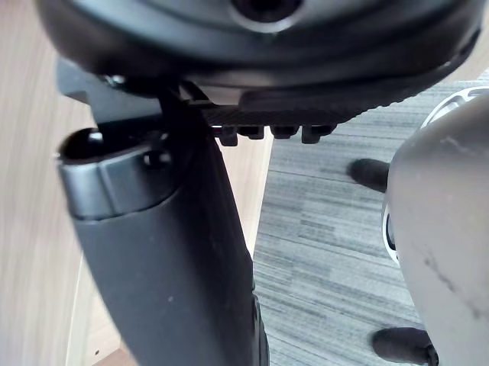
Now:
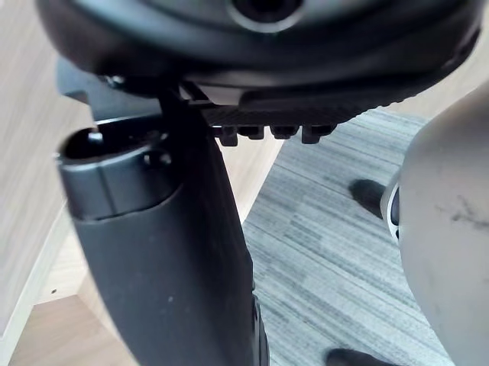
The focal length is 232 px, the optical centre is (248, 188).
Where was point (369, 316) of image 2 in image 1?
[401, 291]
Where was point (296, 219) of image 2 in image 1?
[305, 217]
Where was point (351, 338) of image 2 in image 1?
[390, 316]
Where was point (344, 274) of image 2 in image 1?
[366, 257]
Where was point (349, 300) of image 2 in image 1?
[378, 281]
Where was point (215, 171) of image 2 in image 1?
on the gripper
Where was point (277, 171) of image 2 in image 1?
[274, 177]
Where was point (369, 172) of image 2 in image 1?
[361, 153]
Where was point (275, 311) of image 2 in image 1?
[311, 311]
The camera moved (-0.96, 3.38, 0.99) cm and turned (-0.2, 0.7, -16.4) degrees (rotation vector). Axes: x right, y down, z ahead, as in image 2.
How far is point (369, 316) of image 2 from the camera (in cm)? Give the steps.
In image 1: (401, 291)
Lens distortion: small
Without the rotation = (401, 291) rotated by (0.2, -0.7, 16.4) degrees = (362, 328)
Disparity in y = 328 - 316 = 12 px
Pixels from centre = 328 - 188 = 140 px
Depth = (focal length * move down - pixels from centre * move ahead) / disparity = (232 * 3.38 - 140 * 0.99) / 12 = (784.16 - 138.6) / 12 = 645.56 / 12 = 53.8 cm
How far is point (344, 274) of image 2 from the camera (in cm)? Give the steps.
In image 1: (366, 257)
Lens distortion: small
Without the rotation = (366, 257) rotated by (0.2, -0.7, 16.4) degrees = (338, 286)
Disparity in y = 286 - 274 = 12 px
Pixels from centre = 286 - 188 = 98 px
Depth = (focal length * move down - pixels from centre * move ahead) / disparity = (232 * 3.38 - 98 * 0.99) / 12 = (784.16 - 97.02) / 12 = 687.14 / 12 = 57.3 cm
